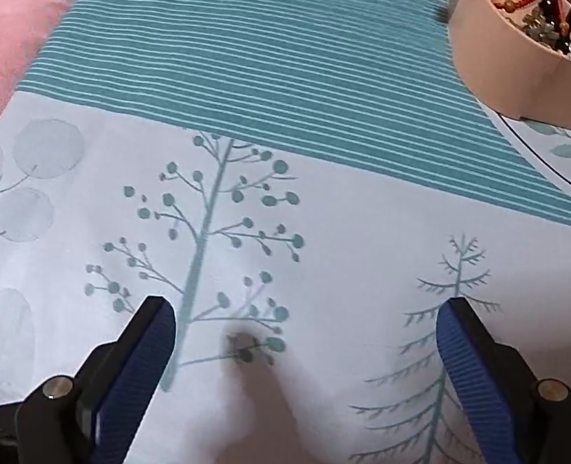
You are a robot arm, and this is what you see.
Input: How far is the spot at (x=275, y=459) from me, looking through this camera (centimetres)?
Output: About 13.7 cm.
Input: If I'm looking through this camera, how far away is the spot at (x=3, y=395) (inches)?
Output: The spot at (x=3, y=395) sits about 5.6 in away.
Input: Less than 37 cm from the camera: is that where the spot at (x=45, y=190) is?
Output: Yes
